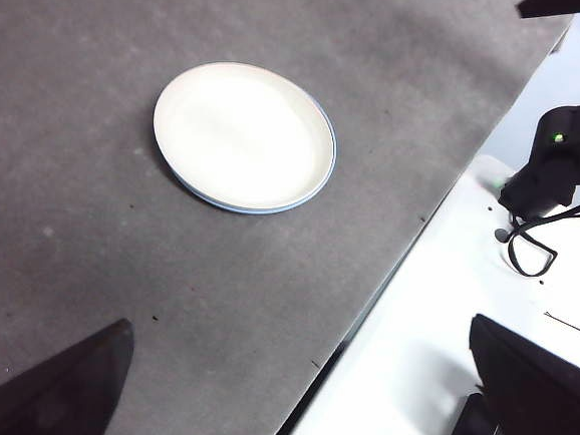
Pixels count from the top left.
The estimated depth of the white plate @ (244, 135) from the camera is 54.0 cm.
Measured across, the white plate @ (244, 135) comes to 21.3 cm.
